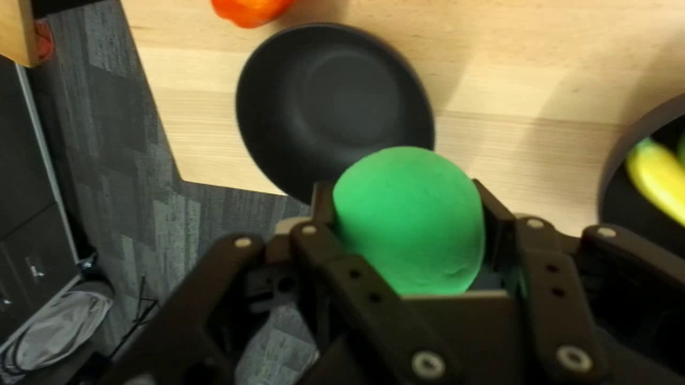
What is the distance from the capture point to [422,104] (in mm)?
312

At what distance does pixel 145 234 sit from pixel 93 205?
28.1 centimetres

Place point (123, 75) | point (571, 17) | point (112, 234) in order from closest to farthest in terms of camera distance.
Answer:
point (571, 17)
point (123, 75)
point (112, 234)

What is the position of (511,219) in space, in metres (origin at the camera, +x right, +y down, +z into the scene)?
(0.053, 0.008, 0.123)

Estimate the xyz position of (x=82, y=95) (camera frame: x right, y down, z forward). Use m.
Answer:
(-1.000, -0.379, 1.507)

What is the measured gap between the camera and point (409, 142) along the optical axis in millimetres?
356

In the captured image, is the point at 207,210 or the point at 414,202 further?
the point at 207,210

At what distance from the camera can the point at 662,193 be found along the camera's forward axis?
30.1 cm

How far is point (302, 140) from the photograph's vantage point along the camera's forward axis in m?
0.392

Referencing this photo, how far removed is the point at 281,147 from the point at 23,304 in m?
1.863

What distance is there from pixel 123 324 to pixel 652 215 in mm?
2725

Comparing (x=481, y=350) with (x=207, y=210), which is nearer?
(x=481, y=350)

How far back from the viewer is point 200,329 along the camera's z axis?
0.266 ft

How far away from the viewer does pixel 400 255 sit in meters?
0.130

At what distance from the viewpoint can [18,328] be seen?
5.410 ft

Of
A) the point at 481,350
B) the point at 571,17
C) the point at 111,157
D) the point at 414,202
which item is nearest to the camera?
the point at 481,350

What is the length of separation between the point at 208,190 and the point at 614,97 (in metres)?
1.459

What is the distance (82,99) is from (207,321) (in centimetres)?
178.0

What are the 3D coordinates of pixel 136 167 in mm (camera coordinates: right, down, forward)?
(-853, -112, 1621)

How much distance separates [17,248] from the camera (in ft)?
5.099

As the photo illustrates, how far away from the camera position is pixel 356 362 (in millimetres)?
75

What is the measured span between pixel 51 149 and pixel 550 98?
2.026 meters

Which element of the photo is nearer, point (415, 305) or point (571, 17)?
point (415, 305)
